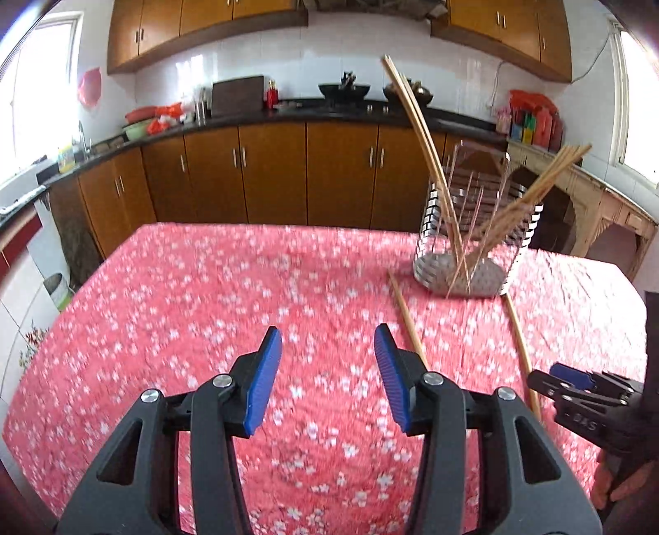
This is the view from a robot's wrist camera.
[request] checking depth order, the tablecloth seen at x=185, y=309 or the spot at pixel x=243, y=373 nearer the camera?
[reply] The spot at pixel x=243, y=373
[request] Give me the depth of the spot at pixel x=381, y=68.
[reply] About 1.35 m
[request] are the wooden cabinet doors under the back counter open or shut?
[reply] The cabinet doors are shut.
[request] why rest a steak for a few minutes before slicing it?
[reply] so it keeps more of its juices
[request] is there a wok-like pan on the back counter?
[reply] yes
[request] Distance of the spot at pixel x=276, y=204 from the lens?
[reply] About 1.45 m
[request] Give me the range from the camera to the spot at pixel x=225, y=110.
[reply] About 1.50 m
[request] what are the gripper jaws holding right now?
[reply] nothing
